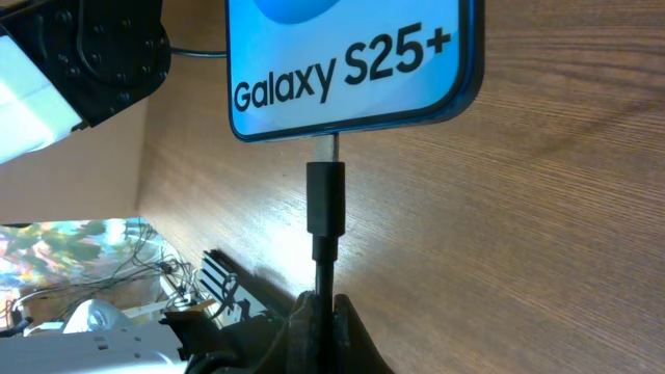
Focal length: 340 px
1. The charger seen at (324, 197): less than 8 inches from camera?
Yes.
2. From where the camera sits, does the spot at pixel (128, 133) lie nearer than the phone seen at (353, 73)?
No.
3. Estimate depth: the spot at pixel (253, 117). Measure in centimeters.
Estimated at 9.9 centimeters.
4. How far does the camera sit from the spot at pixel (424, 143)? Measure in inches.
Close to 12.9 inches.
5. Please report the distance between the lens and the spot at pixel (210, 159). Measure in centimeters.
58.3 centimeters, roughly.
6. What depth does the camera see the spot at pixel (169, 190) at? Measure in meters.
Its depth is about 0.685 meters.
